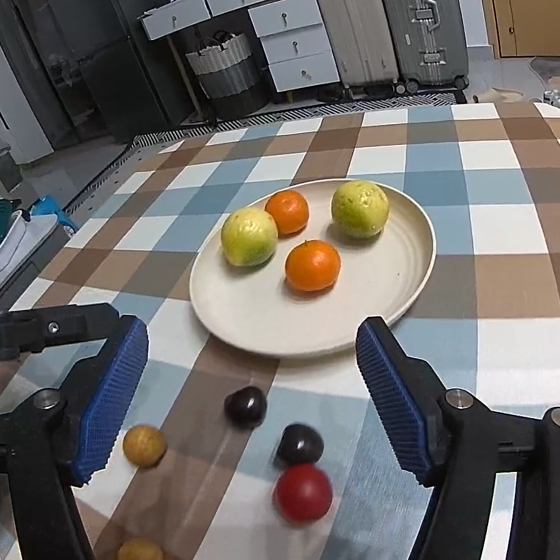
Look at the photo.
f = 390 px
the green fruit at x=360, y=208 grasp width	4.6 cm
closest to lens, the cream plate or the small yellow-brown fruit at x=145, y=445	the small yellow-brown fruit
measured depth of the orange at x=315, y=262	27.1 cm
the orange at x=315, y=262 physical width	4.1 cm
